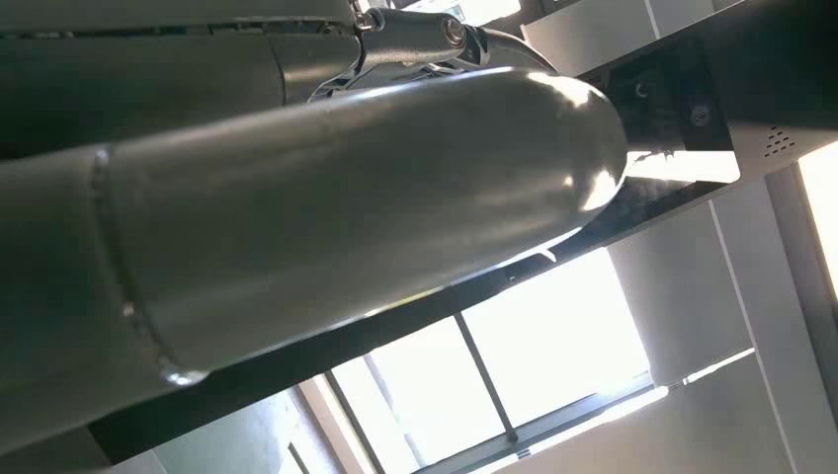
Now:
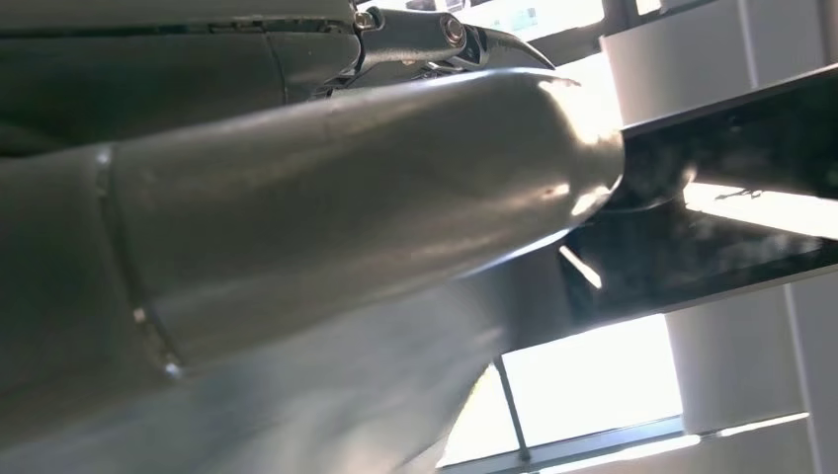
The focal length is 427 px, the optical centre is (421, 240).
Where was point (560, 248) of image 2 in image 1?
hidden
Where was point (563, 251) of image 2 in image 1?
hidden
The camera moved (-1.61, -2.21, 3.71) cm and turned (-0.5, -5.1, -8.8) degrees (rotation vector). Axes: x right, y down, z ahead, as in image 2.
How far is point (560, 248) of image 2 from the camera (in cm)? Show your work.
Same point in image 1: hidden, so can't triangulate
Depth ≈ 33.6 cm
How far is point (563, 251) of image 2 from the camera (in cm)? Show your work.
Same point in image 1: hidden, so can't triangulate
Depth ≈ 33.6 cm
